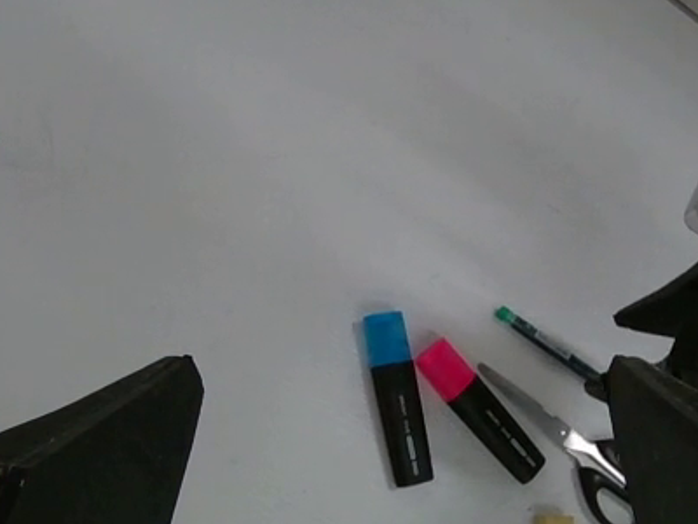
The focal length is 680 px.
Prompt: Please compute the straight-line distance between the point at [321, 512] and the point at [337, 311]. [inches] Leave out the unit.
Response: 4.7

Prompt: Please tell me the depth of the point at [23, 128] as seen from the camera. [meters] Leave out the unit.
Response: 0.412

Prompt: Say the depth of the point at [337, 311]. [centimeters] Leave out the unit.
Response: 42.5

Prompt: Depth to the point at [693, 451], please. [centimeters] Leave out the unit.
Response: 9.7

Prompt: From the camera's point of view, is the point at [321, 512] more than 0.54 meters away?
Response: No

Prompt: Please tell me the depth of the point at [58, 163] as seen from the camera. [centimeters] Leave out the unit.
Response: 41.1

